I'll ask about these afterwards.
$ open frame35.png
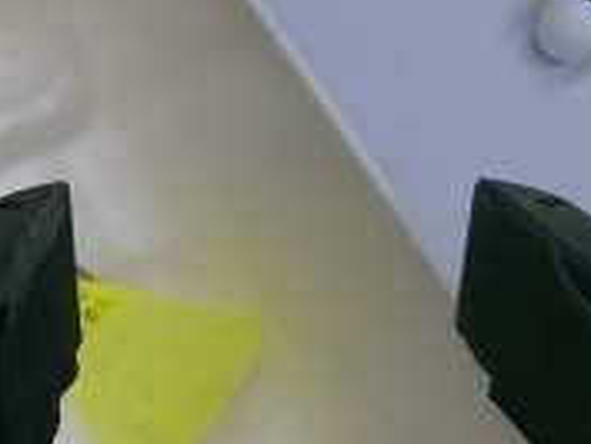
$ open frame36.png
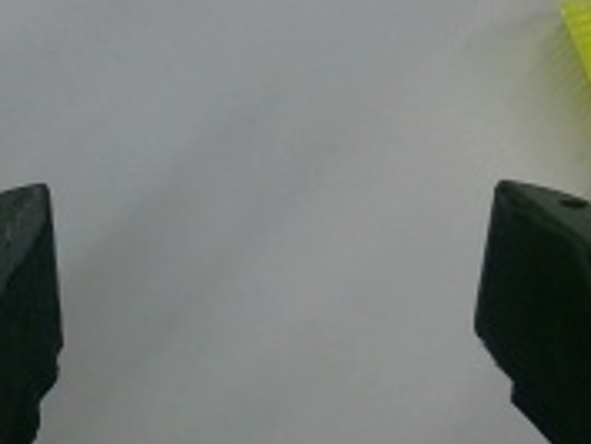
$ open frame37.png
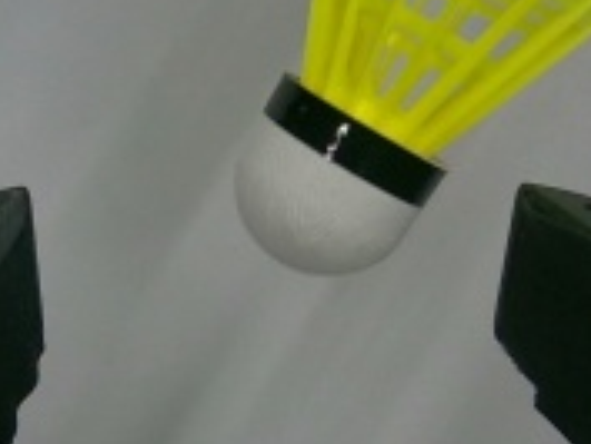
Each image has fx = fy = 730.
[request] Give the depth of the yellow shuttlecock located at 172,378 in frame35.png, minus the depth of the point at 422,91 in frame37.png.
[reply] 12.2 centimetres
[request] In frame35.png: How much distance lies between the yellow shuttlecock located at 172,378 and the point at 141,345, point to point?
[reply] about 1.8 centimetres
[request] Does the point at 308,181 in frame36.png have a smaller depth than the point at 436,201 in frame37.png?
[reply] no
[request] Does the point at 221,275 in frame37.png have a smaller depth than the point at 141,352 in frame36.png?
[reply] yes
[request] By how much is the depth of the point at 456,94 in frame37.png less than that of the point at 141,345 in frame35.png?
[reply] 11.2 centimetres
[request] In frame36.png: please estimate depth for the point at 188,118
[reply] about 21.8 centimetres
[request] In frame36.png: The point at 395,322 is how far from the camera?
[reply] about 22.0 centimetres
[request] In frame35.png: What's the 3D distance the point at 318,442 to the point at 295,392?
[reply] about 1.9 centimetres
